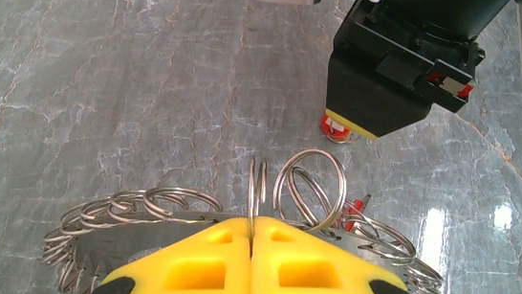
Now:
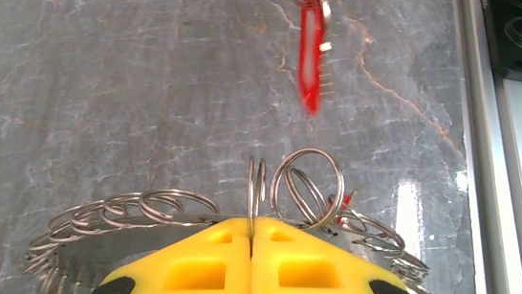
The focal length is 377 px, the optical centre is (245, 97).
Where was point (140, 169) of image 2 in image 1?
[203, 164]
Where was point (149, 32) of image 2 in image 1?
[215, 35]
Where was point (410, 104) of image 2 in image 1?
[471, 126]
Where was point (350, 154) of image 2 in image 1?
[409, 170]
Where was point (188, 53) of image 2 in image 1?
[252, 58]
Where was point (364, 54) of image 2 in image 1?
hidden
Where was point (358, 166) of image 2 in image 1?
[417, 182]
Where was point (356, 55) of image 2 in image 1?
hidden
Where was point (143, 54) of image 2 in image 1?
[209, 55]
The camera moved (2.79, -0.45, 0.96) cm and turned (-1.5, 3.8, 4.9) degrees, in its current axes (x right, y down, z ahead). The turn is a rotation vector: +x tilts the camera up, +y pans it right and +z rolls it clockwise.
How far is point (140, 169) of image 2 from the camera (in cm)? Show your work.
In image 1: (203, 164)
Lens distortion: small
With the camera's turn undone = (203, 164) rotated by (1.5, -3.8, -4.9) degrees = (183, 159)
Parallax in x = 183 − 140 = 43 px
Pixels from centre = 183 − 245 = -62 px
Depth = (focal length × move right − pixels from centre × move ahead) / parallax = (377 × 2.79 − (-62) × 0.96) / 43 = (1051.83 − (-59.52)) / 43 = 1111.35 / 43 = 25.8 cm
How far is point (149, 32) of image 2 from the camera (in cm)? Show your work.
In image 1: (215, 35)
Lens distortion: small
With the camera's turn undone = (215, 35) rotated by (1.5, -3.8, -4.9) degrees = (184, 28)
Parallax in x = 184 − 149 = 35 px
Pixels from centre = 184 − 245 = -61 px
Depth = (focal length × move right − pixels from centre × move ahead) / parallax = (377 × 2.79 − (-61) × 0.96) / 35 = (1051.83 − (-58.56)) / 35 = 1110.39 / 35 = 31.7 cm
